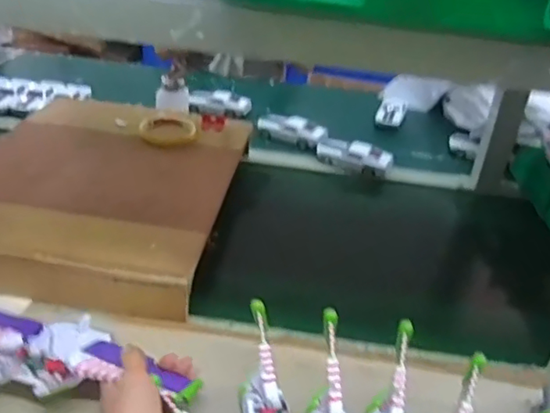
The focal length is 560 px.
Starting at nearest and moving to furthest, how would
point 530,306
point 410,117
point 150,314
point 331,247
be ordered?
1. point 150,314
2. point 530,306
3. point 331,247
4. point 410,117

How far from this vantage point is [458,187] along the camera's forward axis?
0.973m

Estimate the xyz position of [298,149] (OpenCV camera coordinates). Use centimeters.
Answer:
(4.2, -10.5, 102.8)

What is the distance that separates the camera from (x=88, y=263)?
0.615 m

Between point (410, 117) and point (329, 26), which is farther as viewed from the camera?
point (410, 117)

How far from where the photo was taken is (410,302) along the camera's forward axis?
3.241 ft

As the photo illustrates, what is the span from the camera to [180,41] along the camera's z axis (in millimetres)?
481

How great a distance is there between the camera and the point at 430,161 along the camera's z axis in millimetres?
1055

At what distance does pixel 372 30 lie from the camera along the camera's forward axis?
0.446 m

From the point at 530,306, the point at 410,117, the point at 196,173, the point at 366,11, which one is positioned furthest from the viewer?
the point at 410,117

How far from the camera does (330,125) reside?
119.1cm

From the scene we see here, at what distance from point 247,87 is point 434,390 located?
0.894 meters

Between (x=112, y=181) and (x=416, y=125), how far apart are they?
0.748 meters

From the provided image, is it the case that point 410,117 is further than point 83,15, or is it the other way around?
point 410,117

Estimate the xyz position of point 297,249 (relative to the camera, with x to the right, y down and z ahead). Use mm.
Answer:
(41, 79, 1042)

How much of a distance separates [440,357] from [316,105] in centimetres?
74.6

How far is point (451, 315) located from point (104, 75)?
3.069 ft

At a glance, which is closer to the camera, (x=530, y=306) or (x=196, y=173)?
(x=196, y=173)

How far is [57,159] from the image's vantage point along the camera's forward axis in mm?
823

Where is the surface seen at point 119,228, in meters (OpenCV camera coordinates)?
(-0.181, 0.026, 0.657)

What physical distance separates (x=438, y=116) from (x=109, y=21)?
90.2cm

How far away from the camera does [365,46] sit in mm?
462

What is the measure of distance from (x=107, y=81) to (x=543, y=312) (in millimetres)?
1032
